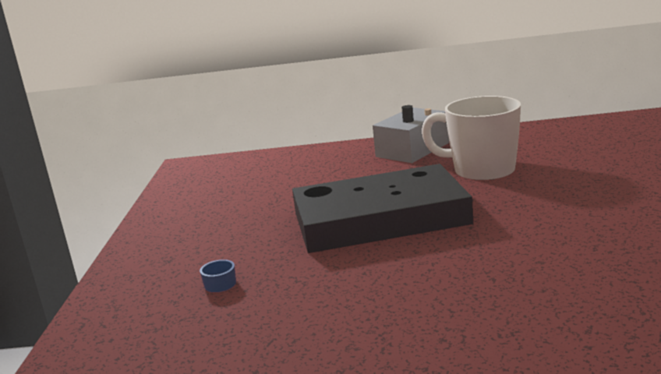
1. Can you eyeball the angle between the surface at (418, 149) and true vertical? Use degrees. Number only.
0
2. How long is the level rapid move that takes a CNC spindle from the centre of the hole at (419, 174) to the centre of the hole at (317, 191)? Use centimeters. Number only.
11
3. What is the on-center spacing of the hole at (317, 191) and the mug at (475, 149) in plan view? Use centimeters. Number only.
21
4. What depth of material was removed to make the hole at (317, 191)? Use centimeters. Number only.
1
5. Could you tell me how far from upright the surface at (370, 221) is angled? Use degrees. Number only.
0
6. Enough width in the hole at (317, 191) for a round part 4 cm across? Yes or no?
No
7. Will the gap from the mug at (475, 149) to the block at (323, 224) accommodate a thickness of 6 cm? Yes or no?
No
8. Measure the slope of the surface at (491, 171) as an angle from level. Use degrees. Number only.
82
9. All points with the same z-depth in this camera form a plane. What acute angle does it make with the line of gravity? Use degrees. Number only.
21
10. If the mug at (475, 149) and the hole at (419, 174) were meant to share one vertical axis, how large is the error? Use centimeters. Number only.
11
